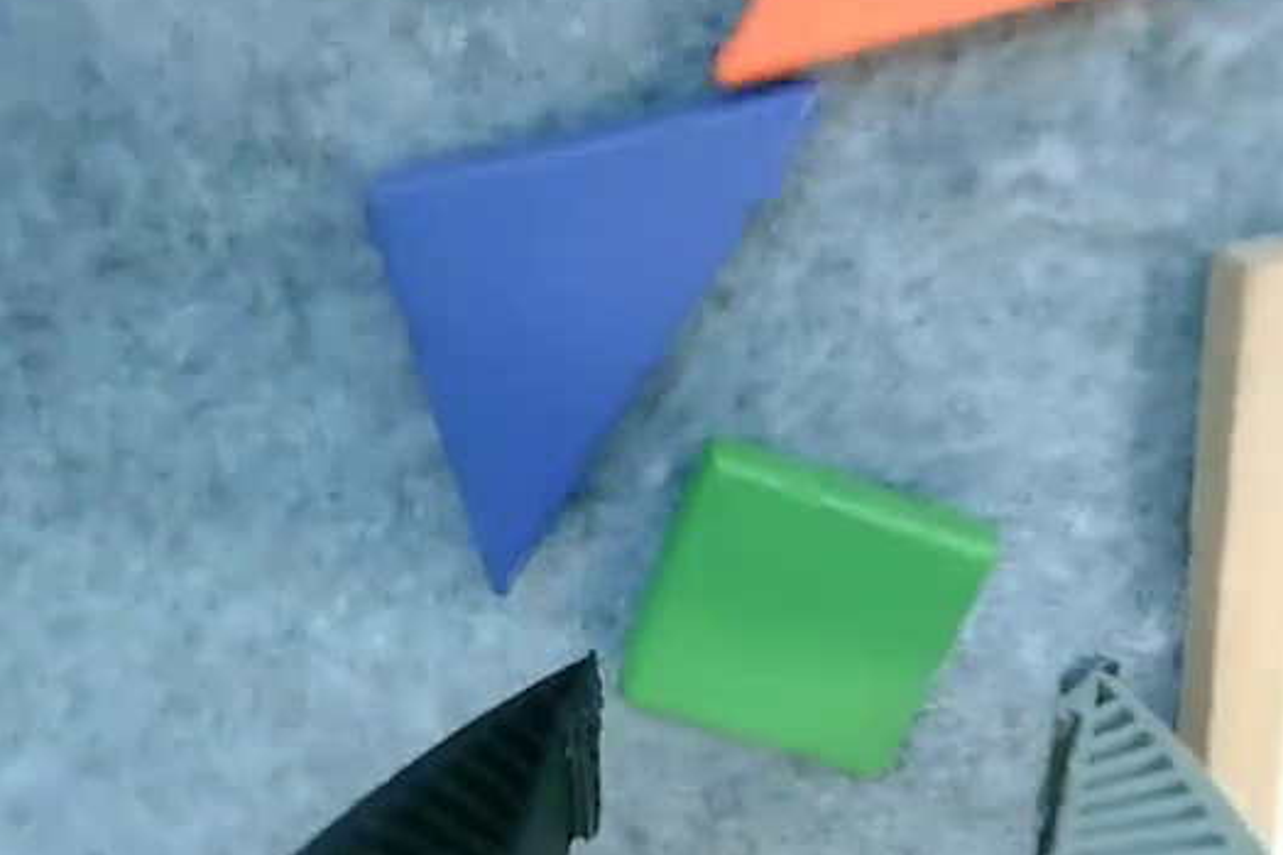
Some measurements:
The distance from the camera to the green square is 5.0 inches.
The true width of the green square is 1.4 inches.
